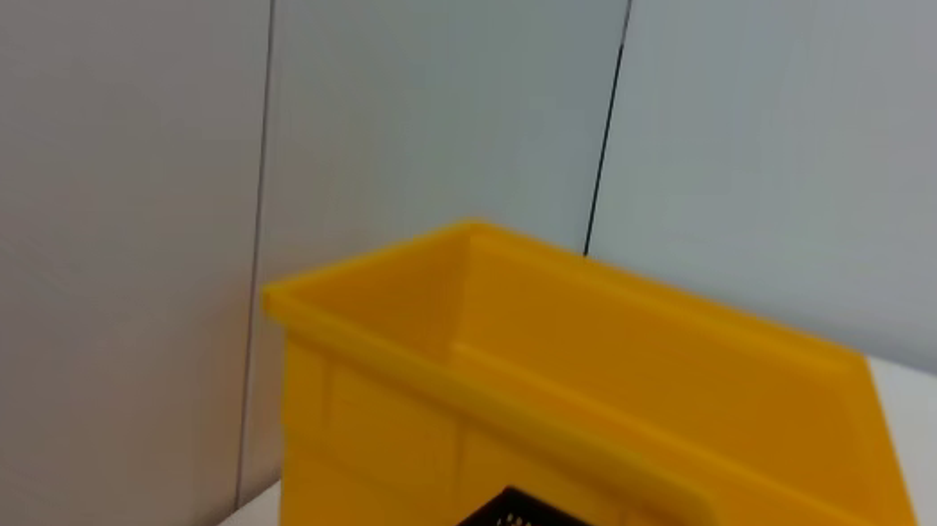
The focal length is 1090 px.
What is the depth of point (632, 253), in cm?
80.8
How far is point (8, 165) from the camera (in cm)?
33.4
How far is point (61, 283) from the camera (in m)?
0.366
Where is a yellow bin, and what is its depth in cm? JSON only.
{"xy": [594, 392], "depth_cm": 47.9}
